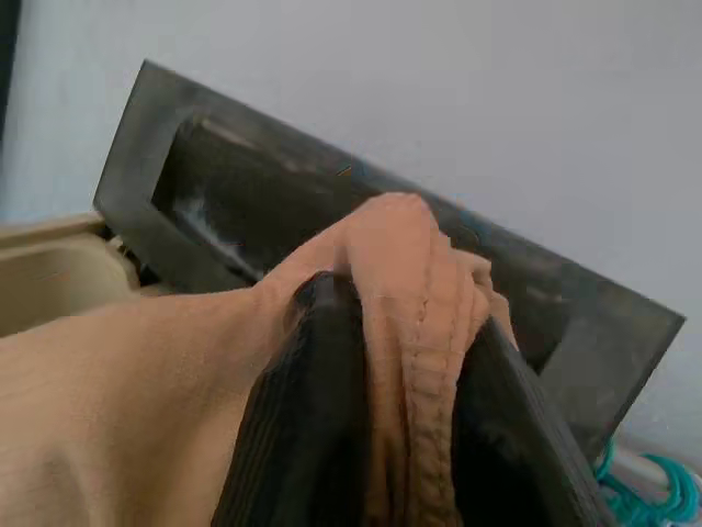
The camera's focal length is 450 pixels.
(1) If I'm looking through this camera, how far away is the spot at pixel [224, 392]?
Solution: 8.5 cm.
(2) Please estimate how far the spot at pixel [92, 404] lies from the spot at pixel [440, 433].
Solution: 5.5 cm.
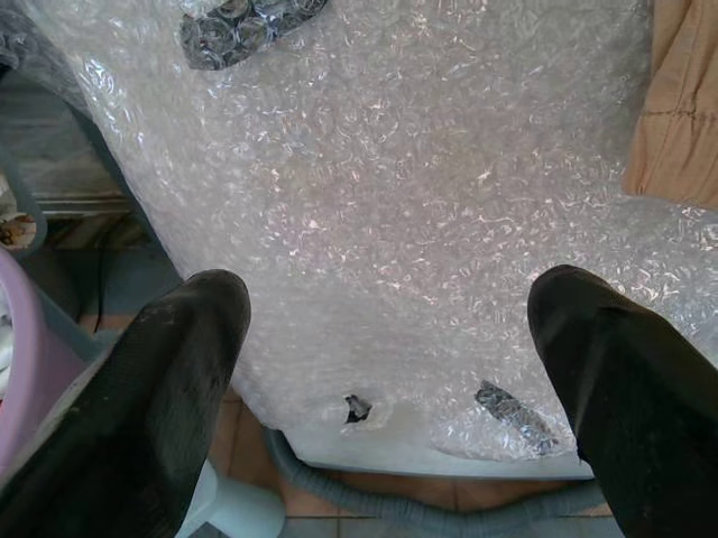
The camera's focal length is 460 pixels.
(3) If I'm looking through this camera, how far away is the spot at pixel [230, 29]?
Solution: 14.4 cm.
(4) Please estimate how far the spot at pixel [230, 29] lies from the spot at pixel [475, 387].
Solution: 21.7 cm.
